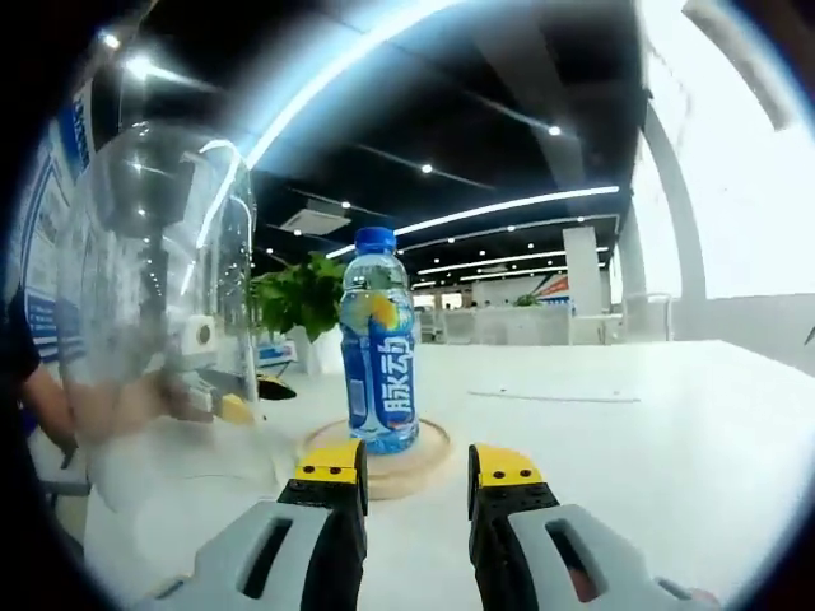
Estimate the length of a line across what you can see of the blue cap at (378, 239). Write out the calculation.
Actual size ≈ 3.7 cm
Opposite edges: (355, 239), (395, 239)
Size in the image = 395 - 355 = 40 px
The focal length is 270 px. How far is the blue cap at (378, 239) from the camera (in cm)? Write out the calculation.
Depth = focal length * actual size / size in the image = 270 * 3.7 / 40 = 25.0 cm
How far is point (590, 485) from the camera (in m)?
0.147
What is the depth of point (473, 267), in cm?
503.1
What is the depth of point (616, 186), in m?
2.924
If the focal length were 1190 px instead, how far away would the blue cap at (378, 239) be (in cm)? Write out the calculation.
Depth = focal length * actual size / size in the image = 1190 * 3.7 / 40 = 110.1 cm
